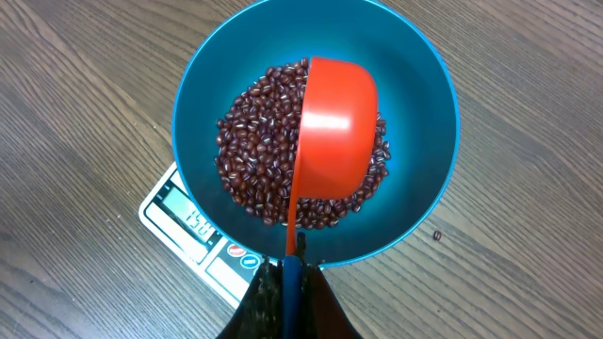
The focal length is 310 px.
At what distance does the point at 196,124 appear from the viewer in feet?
0.662

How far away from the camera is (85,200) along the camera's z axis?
279 mm

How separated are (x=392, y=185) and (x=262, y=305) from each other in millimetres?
173

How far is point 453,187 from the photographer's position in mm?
269

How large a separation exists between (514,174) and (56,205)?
0.417m

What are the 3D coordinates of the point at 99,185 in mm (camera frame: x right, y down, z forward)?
(-184, 16, 280)

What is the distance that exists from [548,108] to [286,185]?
255mm

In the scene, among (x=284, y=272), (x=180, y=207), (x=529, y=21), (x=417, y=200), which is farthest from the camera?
(x=529, y=21)

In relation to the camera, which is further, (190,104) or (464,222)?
(464,222)

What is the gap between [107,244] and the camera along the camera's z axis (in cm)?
27.2

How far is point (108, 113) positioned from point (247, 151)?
6.65 inches

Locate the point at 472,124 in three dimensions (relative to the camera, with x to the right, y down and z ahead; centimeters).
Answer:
(15.9, -4.0, 27.8)

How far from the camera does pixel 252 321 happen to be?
59 millimetres

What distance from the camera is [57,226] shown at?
0.276 metres

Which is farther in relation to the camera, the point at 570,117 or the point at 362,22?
the point at 570,117

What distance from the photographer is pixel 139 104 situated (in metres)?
0.291

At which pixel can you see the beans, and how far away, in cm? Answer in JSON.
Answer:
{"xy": [254, 169], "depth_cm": 21.3}

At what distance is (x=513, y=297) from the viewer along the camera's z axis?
25.4 cm
